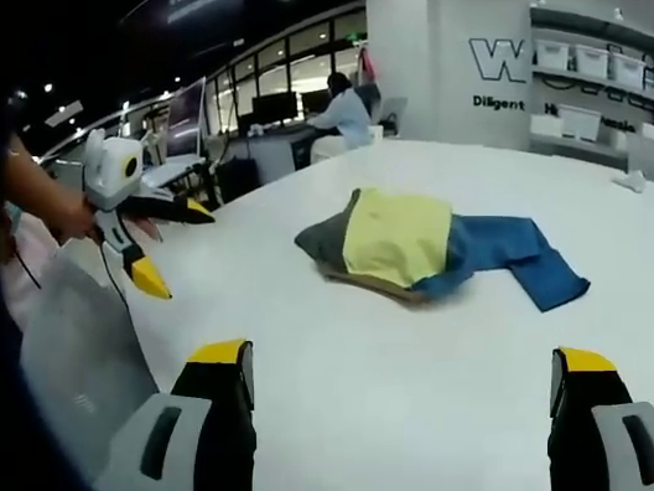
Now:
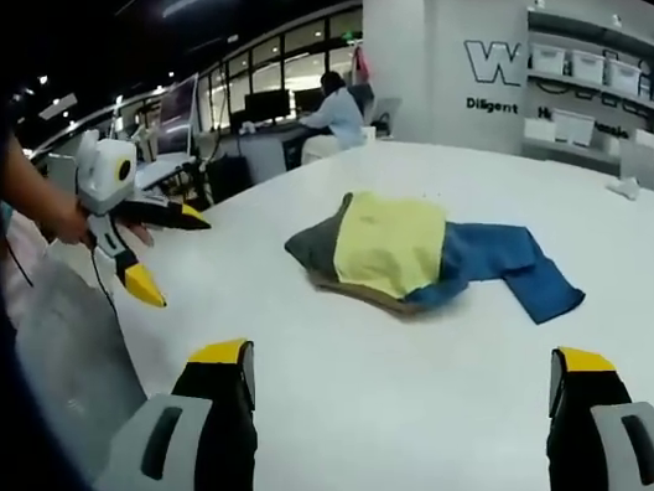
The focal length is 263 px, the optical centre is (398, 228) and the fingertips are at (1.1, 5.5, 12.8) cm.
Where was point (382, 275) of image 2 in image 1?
[389, 266]
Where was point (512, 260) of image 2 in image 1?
[517, 251]
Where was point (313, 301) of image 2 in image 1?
[322, 292]
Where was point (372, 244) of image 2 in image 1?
[379, 237]
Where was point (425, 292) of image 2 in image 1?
[432, 282]
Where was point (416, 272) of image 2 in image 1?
[422, 262]
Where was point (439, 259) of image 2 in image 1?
[445, 250]
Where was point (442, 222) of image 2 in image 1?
[448, 215]
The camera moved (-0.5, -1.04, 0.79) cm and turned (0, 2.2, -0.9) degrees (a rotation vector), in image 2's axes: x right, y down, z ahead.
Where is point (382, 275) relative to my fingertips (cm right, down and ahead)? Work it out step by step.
Match in image 1: (389, 266)
Lens distortion: small
Without the rotation = (389, 266) rotated by (0, -2.2, 0.9) degrees = (378, 266)
Parallax in y = 266 - 275 = -9 px, too small to triangulate
Depth ~ 32.0 cm
Right of the camera = (x - centre x) * depth / focal length = (382 - 398) * 32.0 / 263 = -1.9 cm
Down from the camera = (y - centre y) * depth / focal length = (275 - 228) * 32.0 / 263 = 5.7 cm
Offset = (right, down, depth) - fingertips = (-1.9, 5.7, 32.0) - (1.1, 5.5, 12.8) = (-3.0, 0.2, 19.2) cm
Is that point where the fingertips would close? no
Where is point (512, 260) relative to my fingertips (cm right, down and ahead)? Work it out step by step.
Match in image 1: (517, 251)
Lens distortion: small
Without the rotation = (517, 251) rotated by (0, -2.2, 0.9) degrees = (505, 252)
Parallax in y = 252 - 260 = -8 px, too small to triangulate
Depth ~ 33.5 cm
Right of the camera ~ 15.6 cm
Down from the camera ~ 4.5 cm
Offset = (right, down, depth) - fingertips = (15.6, 4.5, 33.5) - (1.1, 5.5, 12.8) = (14.5, -1.0, 20.7) cm
Is that point where the fingertips would close? no
